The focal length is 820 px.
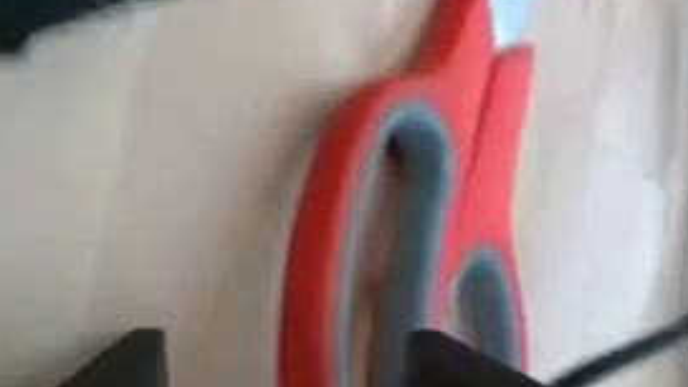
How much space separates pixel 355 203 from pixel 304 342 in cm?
2.3

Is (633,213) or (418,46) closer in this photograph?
(418,46)

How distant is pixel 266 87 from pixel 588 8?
0.14 meters

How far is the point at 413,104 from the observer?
141 millimetres

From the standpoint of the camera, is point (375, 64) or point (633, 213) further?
point (633, 213)

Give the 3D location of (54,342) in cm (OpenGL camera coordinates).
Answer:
(-3.5, -1.8, -9.4)

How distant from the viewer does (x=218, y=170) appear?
0.12 metres

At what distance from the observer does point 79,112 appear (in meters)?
0.10

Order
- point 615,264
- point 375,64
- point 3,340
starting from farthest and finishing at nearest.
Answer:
point 615,264 > point 375,64 > point 3,340

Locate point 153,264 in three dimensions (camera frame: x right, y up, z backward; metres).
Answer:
(-0.026, -0.009, -0.107)

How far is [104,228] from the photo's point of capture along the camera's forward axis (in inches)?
3.96

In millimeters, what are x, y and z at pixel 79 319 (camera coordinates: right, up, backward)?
(-33, -16, -97)

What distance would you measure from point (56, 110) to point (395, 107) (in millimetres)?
60

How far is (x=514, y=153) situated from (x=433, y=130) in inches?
1.67

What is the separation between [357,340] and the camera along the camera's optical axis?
0.450 ft

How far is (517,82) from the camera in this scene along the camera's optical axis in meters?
0.18

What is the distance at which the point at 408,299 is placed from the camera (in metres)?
0.14

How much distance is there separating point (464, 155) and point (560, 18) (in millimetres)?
80

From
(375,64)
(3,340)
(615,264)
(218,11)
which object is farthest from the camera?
(615,264)

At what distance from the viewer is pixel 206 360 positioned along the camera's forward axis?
0.376 ft

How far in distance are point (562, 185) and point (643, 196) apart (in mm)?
59

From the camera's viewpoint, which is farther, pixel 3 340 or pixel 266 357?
pixel 266 357

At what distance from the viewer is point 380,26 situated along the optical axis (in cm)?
15.1
